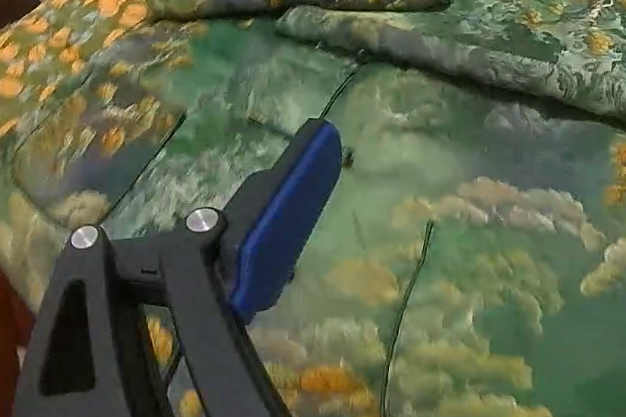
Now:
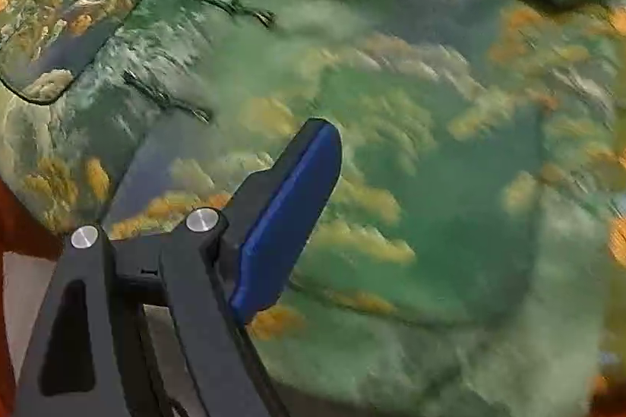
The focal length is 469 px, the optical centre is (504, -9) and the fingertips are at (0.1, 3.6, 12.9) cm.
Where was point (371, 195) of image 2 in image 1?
[499, 363]
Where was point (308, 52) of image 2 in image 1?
[403, 201]
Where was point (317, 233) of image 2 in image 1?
[445, 405]
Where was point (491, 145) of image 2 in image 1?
[622, 298]
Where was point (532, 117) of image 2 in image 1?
out of view
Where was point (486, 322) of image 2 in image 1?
out of view
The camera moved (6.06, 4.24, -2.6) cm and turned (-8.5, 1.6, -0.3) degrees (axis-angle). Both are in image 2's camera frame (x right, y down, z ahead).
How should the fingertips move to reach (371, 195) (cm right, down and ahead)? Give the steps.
In image 1: (499, 363)
Lens distortion: too large to triangulate
Depth by eye ≈ 21.9 cm
Right of the camera ≈ -6.9 cm
Down from the camera ≈ 10.6 cm
Offset = (right, down, depth) - fingertips = (-6.9, 10.6, 21.9) - (0.1, 3.6, 12.9) = (-7.0, 7.0, 9.0) cm
Would closing now pinch that exact spot? no
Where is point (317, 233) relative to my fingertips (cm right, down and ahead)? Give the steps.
In image 1: (445, 405)
Lens distortion: too large to triangulate
Depth by eye ≈ 20.0 cm
Right of the camera ≈ -9.5 cm
Down from the camera ≈ 12.2 cm
Offset = (right, down, depth) - fingertips = (-9.5, 12.2, 20.0) - (0.1, 3.6, 12.9) = (-9.6, 8.6, 7.1) cm
Would closing now pinch that exact spot? no
